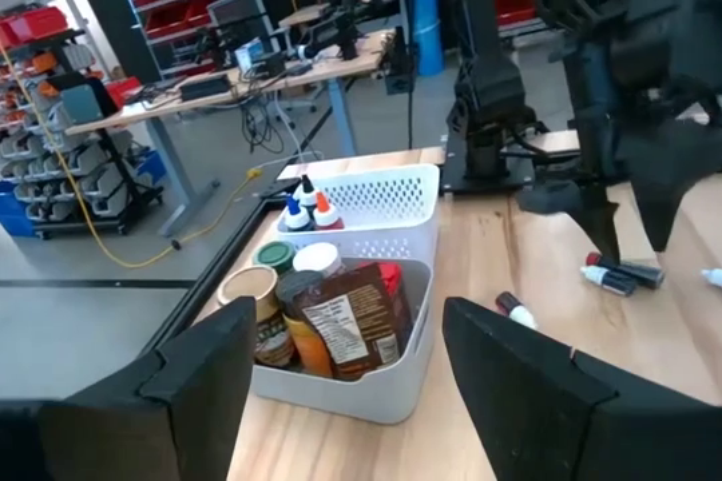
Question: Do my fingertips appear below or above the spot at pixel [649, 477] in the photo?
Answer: above

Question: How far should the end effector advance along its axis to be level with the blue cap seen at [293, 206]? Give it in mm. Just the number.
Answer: 414

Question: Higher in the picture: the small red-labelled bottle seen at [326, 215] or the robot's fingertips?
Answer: the small red-labelled bottle seen at [326, 215]

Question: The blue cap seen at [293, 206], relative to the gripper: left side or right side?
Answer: left

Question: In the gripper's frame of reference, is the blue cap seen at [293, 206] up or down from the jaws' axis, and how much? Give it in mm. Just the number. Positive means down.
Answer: 81

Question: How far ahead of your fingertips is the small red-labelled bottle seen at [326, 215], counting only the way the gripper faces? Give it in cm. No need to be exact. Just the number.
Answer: 40

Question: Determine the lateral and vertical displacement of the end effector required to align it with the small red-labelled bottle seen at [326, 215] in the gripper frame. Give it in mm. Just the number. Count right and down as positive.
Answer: [4, 88]

